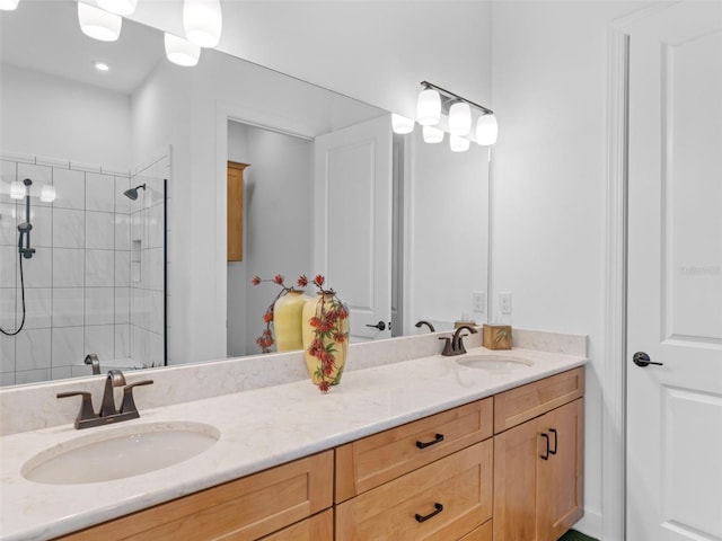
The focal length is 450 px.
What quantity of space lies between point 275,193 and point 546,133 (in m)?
1.46

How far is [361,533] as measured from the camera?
3.69 ft

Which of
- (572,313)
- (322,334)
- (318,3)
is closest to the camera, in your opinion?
(322,334)

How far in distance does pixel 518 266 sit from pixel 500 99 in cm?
92

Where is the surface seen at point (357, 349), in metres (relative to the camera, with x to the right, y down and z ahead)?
(-0.02, 0.32, 1.79)

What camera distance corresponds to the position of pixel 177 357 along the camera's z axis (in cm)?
136

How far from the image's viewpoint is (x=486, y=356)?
2.15 metres

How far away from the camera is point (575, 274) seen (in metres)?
2.13

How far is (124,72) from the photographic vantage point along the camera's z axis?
1271 mm

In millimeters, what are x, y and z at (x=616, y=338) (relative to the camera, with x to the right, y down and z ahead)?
(1131, 302, 1991)

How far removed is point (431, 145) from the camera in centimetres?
224

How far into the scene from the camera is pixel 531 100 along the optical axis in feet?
7.61

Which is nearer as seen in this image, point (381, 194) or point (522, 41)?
point (381, 194)

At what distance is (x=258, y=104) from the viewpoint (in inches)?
60.9

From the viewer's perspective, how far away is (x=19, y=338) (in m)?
1.12

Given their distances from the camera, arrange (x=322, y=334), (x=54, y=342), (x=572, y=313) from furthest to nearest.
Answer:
(x=572, y=313) > (x=322, y=334) > (x=54, y=342)

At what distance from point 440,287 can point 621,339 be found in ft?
2.71

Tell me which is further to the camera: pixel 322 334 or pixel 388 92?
pixel 388 92

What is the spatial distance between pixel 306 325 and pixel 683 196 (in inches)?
62.9

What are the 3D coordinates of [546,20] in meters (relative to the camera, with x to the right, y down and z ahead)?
(0.93, -1.26, 2.26)

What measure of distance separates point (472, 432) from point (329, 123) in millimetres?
1238

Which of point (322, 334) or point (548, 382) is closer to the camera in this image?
point (322, 334)

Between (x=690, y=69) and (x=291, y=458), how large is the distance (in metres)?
2.08
